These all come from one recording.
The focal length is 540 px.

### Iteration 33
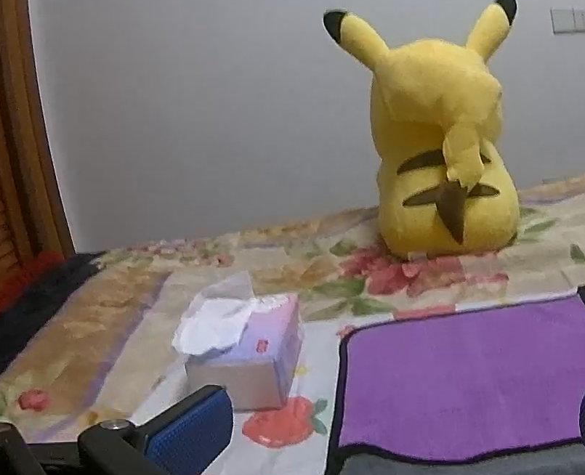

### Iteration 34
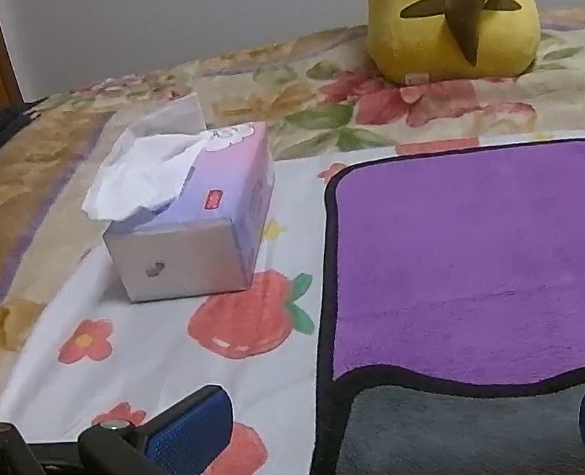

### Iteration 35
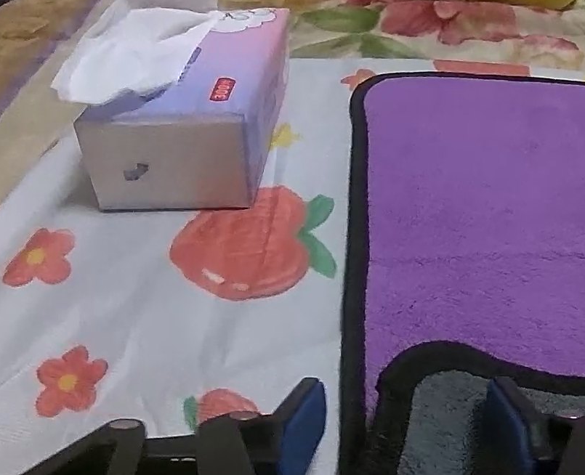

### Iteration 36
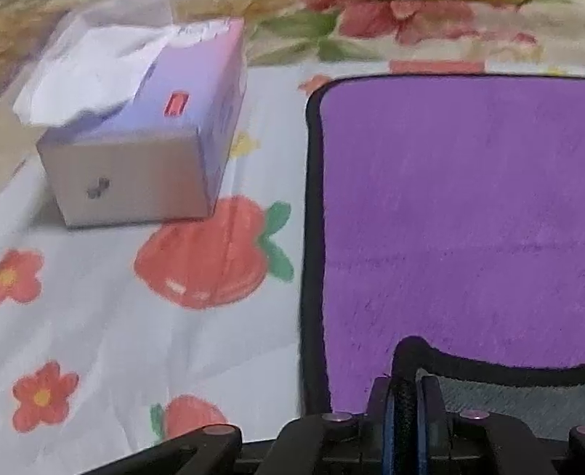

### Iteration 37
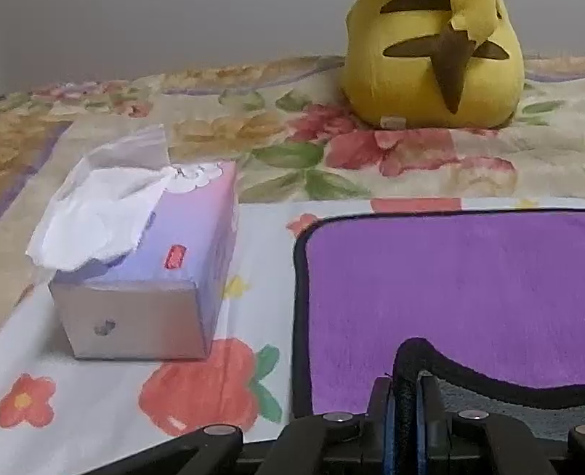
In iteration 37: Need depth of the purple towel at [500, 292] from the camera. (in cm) 33.1
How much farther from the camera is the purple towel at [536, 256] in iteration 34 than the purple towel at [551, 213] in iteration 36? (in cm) 5.6
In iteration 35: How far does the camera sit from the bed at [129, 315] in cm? 22.9
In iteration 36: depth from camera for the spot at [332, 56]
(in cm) 47.7
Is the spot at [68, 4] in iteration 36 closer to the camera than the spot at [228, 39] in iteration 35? no
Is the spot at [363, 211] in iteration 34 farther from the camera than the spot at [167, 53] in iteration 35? yes
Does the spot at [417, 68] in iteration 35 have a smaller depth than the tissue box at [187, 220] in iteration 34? no
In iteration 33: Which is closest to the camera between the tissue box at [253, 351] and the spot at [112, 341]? tissue box at [253, 351]
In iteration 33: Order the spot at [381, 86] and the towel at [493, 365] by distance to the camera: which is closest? towel at [493, 365]
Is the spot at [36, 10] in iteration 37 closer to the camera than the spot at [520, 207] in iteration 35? no
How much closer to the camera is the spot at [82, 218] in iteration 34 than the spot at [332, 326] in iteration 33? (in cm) 12.9
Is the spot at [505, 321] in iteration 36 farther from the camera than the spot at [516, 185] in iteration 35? no
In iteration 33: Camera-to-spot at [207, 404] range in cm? 13.1
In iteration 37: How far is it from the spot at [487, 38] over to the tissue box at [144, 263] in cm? 47.3
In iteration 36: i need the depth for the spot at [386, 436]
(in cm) 10.0
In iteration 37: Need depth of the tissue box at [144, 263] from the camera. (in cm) 28.9
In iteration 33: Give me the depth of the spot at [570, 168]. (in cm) 176.0
